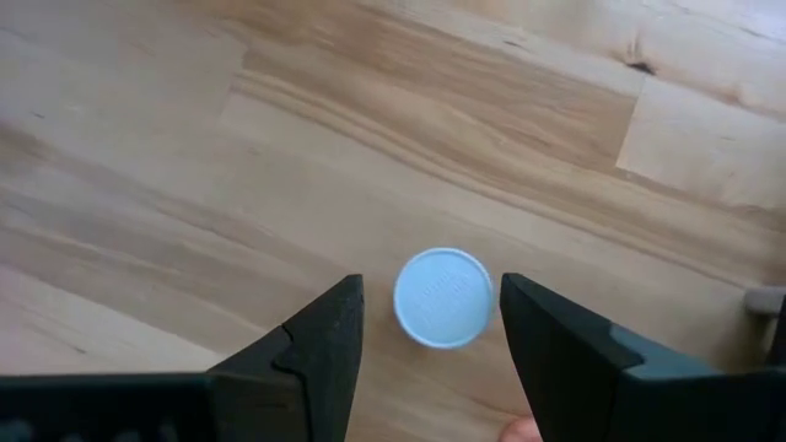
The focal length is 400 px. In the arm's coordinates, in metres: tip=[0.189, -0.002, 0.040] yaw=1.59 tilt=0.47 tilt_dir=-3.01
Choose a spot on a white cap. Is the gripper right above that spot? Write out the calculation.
White cap: at (443, 295)
Where the gripper would land: (439, 288)
Offset right in the image: about 0.001 m
Offset up in the image: about -0.001 m
Image right, in the arm's axes = (cos(yaw), sin(yaw)) = (cos(1.59), sin(1.59)) = (-0.019, 1.000)
Image up, in the arm's axes = (-sin(yaw), cos(yaw)) = (-1.000, -0.019)
Move = offset right * image right + offset up * image up = 0.001 * (-0.019, 1.000) + (-0.001) * (-1.000, -0.019) = (0.001, 0.001) m
Goal = tip + move = (0.189, -0.002) + (0.001, 0.001) = (0.190, -0.001) m
Length of the move = sqrt(0.001^2 + 0.001^2) = 0.001 m
Lined up (within 0.02 m)? 0.001 < 0.02, so yes
